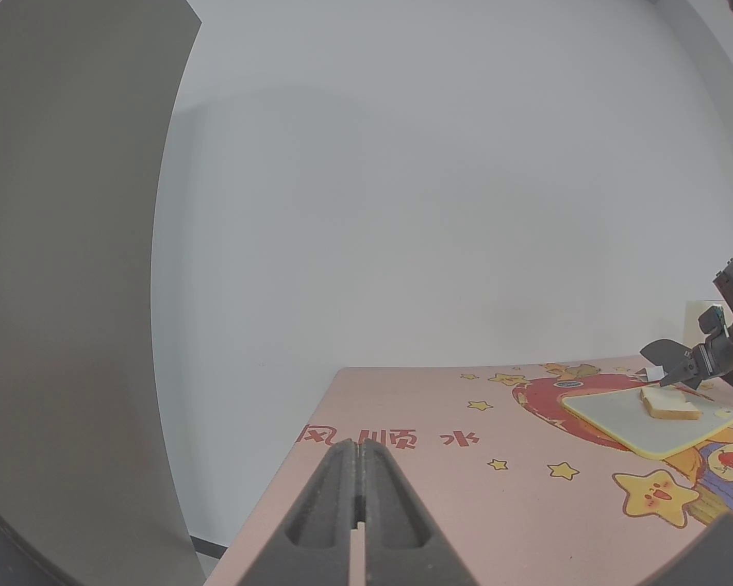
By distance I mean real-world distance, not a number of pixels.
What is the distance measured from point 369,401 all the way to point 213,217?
0.61 m

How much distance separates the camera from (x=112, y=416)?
1.064 feet

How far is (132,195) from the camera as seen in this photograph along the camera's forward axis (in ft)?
1.27

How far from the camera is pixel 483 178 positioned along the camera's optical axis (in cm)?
63.3

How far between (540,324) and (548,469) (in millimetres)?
497

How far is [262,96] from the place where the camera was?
65.1 centimetres

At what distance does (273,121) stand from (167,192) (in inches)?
14.67

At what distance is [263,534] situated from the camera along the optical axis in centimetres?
13.0

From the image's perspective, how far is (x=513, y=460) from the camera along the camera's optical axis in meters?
0.23

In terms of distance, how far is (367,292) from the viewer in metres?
0.63

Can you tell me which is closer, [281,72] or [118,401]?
[118,401]

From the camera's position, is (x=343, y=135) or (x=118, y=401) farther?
(x=343, y=135)

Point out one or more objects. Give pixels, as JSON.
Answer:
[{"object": "grey panel", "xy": [30, 274]}]

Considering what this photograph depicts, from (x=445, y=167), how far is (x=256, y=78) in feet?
2.02

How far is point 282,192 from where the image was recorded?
2.110ft

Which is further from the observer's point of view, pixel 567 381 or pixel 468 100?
pixel 468 100

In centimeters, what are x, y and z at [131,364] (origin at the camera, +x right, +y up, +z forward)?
(-43.7, -12.9, 38.8)

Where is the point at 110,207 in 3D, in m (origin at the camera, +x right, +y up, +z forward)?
(-0.437, 0.156, 0.339)
